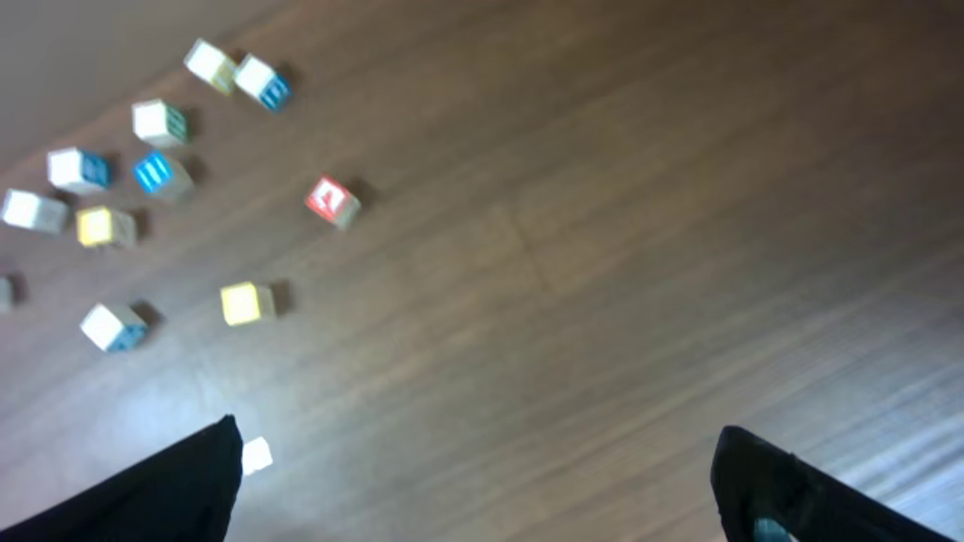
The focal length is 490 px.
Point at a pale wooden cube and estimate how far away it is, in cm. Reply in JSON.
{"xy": [246, 298], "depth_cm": 42.0}
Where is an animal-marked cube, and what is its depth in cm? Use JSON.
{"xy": [259, 80], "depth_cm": 45.1}
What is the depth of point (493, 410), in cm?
41.5
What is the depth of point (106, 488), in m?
0.066
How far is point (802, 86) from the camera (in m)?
0.432
